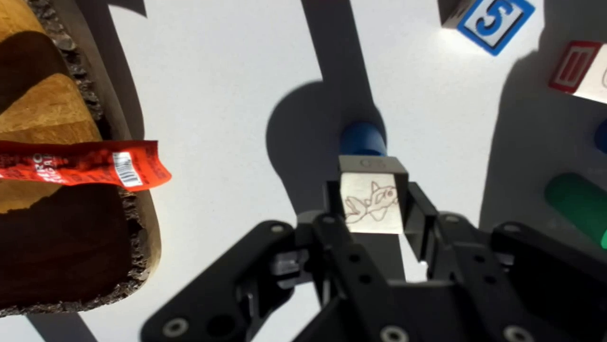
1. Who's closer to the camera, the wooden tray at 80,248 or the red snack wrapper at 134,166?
The red snack wrapper.
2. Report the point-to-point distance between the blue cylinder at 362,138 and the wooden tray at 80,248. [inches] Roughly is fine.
10 inches.
